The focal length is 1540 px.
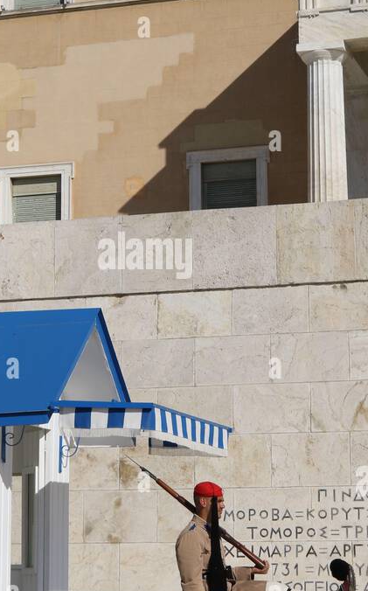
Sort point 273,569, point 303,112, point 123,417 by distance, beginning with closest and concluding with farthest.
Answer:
point 123,417 < point 273,569 < point 303,112

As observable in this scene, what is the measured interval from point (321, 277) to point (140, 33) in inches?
467

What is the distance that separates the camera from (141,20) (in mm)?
29367

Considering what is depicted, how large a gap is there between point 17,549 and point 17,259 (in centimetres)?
386

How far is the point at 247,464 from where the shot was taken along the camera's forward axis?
1841cm

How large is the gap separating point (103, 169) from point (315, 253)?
11037 mm

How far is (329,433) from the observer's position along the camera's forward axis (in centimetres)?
1822

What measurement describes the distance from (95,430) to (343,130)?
15.8 meters

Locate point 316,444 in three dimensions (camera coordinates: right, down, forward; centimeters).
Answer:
(157, 176, 1822)

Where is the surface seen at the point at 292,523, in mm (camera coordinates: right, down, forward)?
(1271, 2671, 18114)

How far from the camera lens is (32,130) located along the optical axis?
97.8 feet

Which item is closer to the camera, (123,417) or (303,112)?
(123,417)

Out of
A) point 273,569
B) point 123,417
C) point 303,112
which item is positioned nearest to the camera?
point 123,417

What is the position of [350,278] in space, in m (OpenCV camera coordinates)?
(2.01, -0.21, 18.67)

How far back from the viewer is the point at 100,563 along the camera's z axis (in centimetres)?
1862

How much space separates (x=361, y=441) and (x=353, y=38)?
9.16m

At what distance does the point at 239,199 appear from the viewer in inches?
1123

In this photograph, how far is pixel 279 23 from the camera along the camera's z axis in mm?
28572

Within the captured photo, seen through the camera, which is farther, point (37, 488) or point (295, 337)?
point (295, 337)

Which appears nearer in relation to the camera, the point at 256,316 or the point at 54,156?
the point at 256,316

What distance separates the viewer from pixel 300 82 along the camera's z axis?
28.3 m

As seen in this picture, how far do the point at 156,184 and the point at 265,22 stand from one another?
11.8 feet

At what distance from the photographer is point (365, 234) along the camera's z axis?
1880cm
